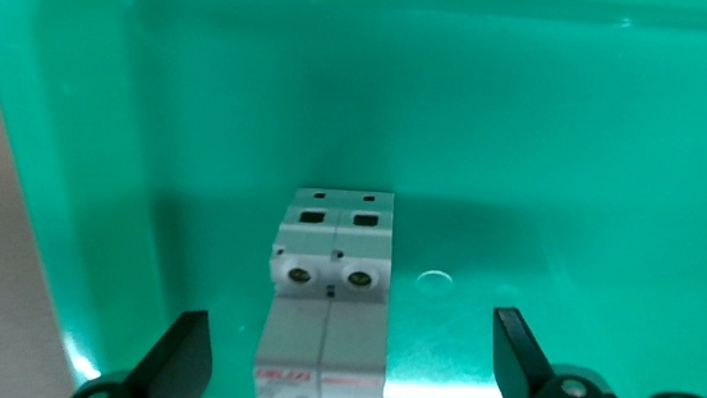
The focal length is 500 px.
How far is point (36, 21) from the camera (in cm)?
13.4
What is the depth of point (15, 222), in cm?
19.3
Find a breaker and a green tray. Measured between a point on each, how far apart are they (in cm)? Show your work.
Breaker: pixel (330, 271), depth ≈ 14.5 cm
Green tray: pixel (546, 86), depth ≈ 16.0 cm
Gap across the image ≈ 8.9 cm
Depth gap = 16.0 - 14.5 = 1.5 cm
Total distance = √(gap across the image² + depth gap²) = √(8.9² + 1.5²) = 9.0 cm
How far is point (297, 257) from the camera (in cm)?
14.5
